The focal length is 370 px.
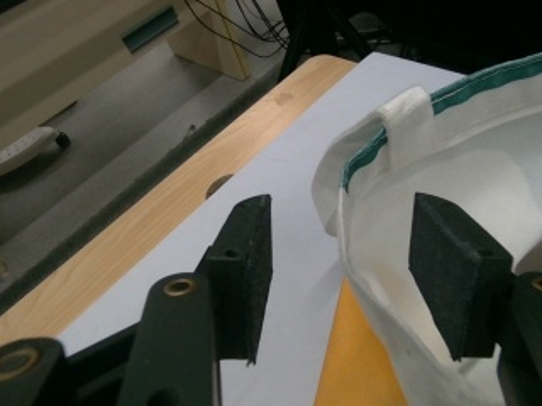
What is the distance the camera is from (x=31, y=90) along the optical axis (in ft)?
3.86

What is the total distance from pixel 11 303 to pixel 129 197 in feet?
1.66

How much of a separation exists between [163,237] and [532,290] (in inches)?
14.33

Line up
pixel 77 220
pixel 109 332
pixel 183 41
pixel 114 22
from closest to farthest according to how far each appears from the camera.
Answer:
pixel 109 332 → pixel 114 22 → pixel 77 220 → pixel 183 41

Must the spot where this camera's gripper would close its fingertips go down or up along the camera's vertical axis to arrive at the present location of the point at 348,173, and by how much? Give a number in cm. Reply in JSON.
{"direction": "up", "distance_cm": 1.8}

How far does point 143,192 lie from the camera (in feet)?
4.68

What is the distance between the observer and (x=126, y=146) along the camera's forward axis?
5.182 feet

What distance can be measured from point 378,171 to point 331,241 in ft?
0.52

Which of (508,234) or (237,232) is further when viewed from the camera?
(508,234)

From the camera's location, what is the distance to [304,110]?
0.45 meters

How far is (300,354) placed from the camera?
0.26m

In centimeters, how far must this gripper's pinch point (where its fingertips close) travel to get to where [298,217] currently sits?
21.7

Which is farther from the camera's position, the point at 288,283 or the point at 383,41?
the point at 383,41

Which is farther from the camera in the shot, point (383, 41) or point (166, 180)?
point (383, 41)

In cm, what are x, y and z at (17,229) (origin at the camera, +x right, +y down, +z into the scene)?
(-94.2, 9.8, 146.2)

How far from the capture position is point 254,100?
151.7cm

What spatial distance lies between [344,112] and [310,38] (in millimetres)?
1059

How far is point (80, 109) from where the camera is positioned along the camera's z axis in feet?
6.17

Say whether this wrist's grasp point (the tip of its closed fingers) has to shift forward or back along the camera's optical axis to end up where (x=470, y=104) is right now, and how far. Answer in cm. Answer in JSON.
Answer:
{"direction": "forward", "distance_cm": 3.5}

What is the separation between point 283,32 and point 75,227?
116.2 cm

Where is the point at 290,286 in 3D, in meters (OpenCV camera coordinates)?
(0.016, 0.066, 0.290)

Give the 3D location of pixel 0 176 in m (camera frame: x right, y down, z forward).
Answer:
(-1.169, -0.115, 1.707)

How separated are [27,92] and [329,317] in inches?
49.77

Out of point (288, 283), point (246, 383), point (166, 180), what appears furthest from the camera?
point (166, 180)

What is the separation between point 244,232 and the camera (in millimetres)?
85

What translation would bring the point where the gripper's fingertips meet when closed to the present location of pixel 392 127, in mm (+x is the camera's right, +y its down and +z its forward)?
(27, -37, 28)

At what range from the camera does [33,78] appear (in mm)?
1164
